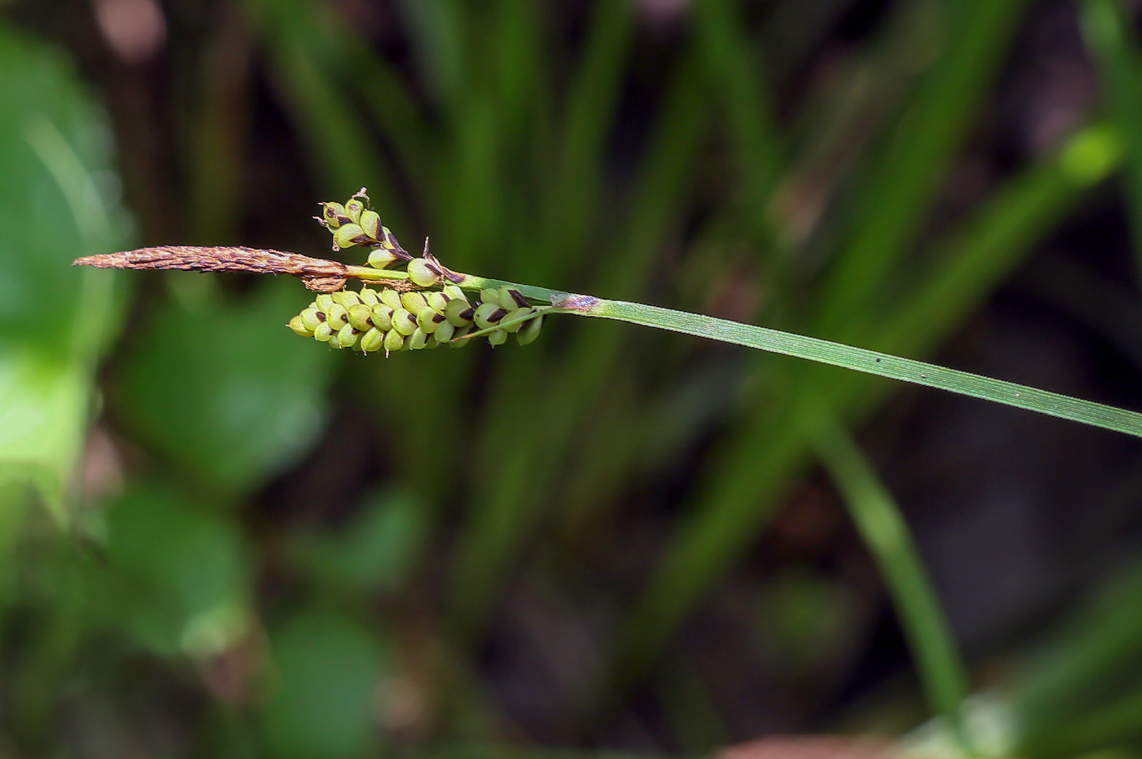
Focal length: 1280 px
Give me the direct distance from the blurred green leaf seen at (226, 384) to the spot at pixel (756, 561). Roughly is fine. Spell it out.
four inches
what depth is the blurred green leaf seen at (226, 384) at
Roughly is fine. Spell it out.
seven inches
From the camera's point of view, is the spot at pixel (76, 302) more than 8 inches away? (yes/no)
no
How far into the scene is the spot at pixel (644, 42), counting from the camera? Roughly is fine. Spell it out.
nine inches
I'd like to know how much farther the spot at pixel (756, 561) is than the spot at pixel (680, 119) from where the camera is. Roughly is fine. Spell it out.
two inches
